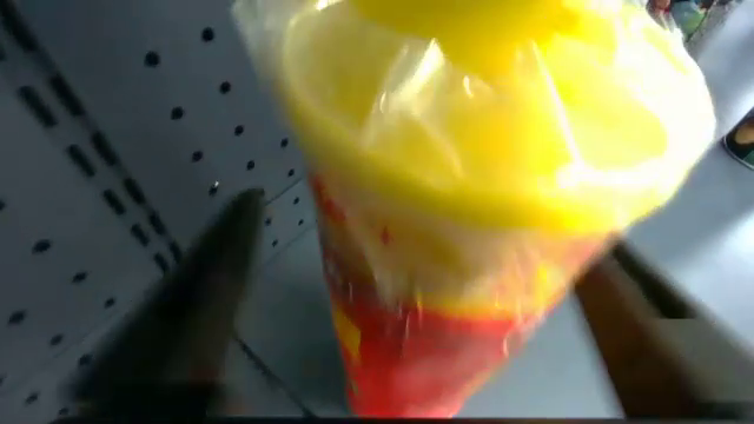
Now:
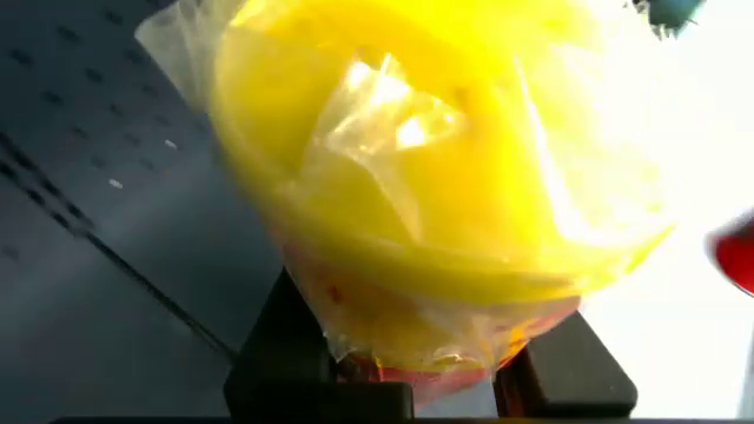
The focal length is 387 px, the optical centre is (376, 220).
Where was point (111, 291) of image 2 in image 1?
[250, 401]
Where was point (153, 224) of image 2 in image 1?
[289, 324]
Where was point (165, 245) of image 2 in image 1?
[302, 350]
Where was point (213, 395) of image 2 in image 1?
out of view
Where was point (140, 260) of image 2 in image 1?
[278, 366]
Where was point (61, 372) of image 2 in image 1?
out of view
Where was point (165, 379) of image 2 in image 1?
out of view
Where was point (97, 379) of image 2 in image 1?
out of view
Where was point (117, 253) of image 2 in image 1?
[255, 356]
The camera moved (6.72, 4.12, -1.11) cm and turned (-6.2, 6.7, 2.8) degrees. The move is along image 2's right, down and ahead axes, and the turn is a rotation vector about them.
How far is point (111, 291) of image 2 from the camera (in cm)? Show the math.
Match in image 1: (250, 401)
Lens distortion: small
With the camera's turn undone = (250, 401) rotated by (6.2, -6.7, -2.8) degrees = (213, 366)
Shift in x = 213 - 111 = 102 px
Pixels from centre = 213 - 376 = -163 px
Depth = (focal length * move right - pixels from centre * move ahead) / shift = (387 * 6.72 - (-163) * (-1.11)) / 102 = (2600.64 - 180.93) / 102 = 2419.71 / 102 = 23.7 cm
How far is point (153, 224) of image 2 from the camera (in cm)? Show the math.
Match in image 1: (289, 324)
Lens distortion: small
With the camera's turn undone = (289, 324) rotated by (6.2, -6.7, -2.8) degrees = (247, 288)
Shift in x = 247 - 153 = 94 px
Pixels from centre = 247 - 376 = -129 px
Depth = (focal length * move right - pixels from centre * move ahead) / shift = (387 * 6.72 - (-129) * (-1.11)) / 94 = (2600.64 - 143.19) / 94 = 2457.45 / 94 = 26.1 cm
